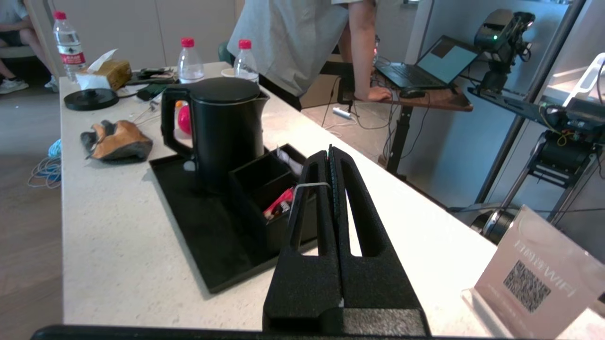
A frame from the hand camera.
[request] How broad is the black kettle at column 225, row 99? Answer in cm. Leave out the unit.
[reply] 19.5
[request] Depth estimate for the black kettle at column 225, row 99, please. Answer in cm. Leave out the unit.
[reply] 49.0
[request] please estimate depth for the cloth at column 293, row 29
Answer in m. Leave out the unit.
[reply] 1.138
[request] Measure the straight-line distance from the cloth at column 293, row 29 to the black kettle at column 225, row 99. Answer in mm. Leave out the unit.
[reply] 777
